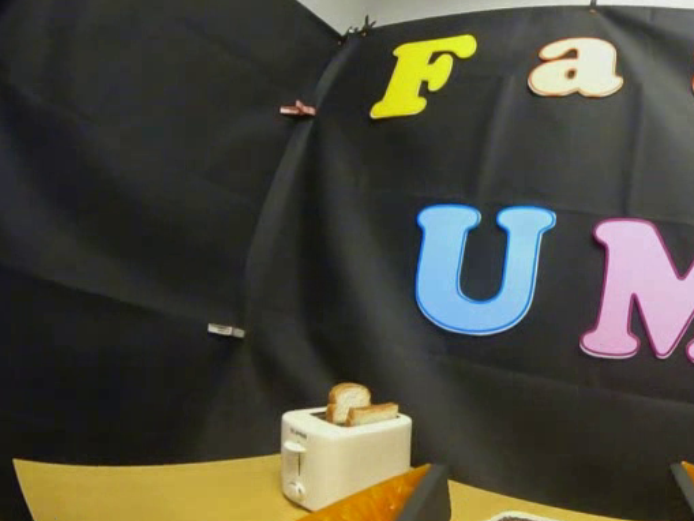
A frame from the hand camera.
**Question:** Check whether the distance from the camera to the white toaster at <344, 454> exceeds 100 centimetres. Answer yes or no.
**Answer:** No

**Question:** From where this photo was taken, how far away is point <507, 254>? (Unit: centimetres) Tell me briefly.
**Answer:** I'd say 86.8 centimetres.

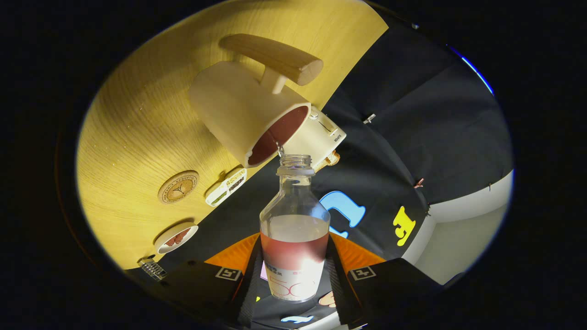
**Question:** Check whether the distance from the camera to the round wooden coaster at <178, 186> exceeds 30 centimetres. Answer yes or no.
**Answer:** No

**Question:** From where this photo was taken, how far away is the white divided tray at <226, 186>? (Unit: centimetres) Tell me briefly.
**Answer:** I'd say 29.5 centimetres.

